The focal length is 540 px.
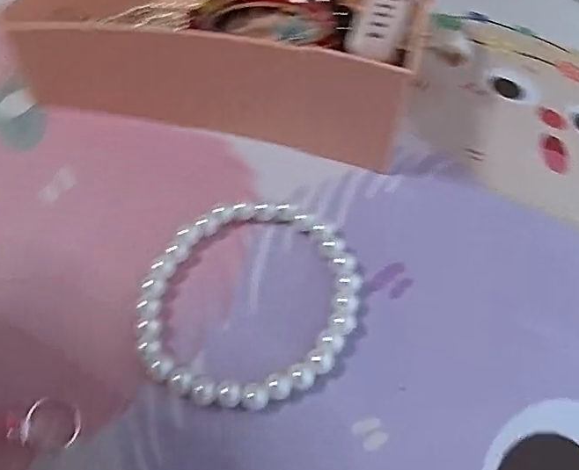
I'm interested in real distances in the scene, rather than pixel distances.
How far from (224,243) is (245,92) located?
5.9 cm

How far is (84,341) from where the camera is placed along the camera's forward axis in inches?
6.33

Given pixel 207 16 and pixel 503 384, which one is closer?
pixel 503 384

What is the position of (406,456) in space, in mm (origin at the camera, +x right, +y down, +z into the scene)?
(34, 63, 143)

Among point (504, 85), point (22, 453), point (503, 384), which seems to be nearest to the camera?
point (22, 453)

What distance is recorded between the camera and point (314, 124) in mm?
201

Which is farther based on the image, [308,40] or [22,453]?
[308,40]

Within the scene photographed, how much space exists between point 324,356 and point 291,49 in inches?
4.01

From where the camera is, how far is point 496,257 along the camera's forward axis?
18.8 centimetres

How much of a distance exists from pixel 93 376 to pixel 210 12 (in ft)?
0.57

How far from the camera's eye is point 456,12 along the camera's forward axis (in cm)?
29.9

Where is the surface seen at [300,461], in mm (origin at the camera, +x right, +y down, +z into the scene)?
(3, 63, 141)

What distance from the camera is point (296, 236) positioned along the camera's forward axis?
188 mm

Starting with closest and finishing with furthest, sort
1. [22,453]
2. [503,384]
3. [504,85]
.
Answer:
[22,453] → [503,384] → [504,85]

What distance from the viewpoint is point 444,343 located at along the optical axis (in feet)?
0.54

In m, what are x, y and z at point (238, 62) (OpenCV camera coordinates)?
(-0.018, -0.063, 0.188)

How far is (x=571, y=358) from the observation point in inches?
6.49

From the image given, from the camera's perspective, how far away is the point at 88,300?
170 millimetres

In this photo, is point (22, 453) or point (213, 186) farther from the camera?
point (213, 186)

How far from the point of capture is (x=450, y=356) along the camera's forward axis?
0.534 ft

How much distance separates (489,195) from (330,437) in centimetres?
11.8

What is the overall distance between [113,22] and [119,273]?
0.532 feet

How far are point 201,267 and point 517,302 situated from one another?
110mm
